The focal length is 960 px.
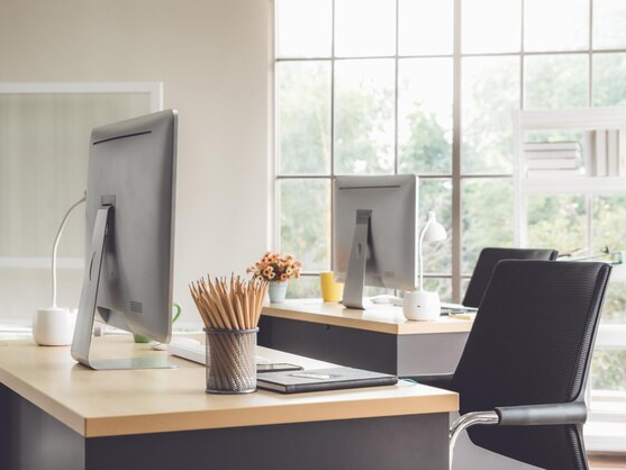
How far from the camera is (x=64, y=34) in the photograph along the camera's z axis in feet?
18.7

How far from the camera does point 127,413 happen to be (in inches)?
64.1

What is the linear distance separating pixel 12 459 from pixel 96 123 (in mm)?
3135

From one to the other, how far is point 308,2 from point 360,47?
1.36 ft

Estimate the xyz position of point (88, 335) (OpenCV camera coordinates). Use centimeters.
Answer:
(-53, 24, 226)

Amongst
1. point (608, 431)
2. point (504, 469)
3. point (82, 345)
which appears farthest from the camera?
point (608, 431)

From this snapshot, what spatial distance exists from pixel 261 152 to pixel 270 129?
20 cm

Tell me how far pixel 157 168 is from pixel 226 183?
361 cm

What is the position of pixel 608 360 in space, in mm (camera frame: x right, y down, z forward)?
(1637, 694, 5333)

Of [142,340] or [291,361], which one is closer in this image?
[291,361]

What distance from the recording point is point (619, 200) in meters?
5.30

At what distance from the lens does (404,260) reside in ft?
12.9

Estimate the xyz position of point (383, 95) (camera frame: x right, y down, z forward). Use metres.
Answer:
(0.42, -0.83, 5.71)

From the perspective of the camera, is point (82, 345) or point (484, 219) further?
point (484, 219)

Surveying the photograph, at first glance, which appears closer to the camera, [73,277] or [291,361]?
[291,361]

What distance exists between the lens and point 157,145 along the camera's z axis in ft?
6.81

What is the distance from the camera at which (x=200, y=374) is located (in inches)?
84.1

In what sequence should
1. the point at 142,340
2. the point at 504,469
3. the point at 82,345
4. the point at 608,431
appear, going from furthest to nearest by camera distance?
the point at 608,431
the point at 504,469
the point at 142,340
the point at 82,345

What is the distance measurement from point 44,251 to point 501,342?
11.4 ft

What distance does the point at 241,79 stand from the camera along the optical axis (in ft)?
18.6

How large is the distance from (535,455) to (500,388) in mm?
236

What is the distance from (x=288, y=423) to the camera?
1.75 metres

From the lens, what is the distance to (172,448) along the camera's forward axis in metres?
1.67
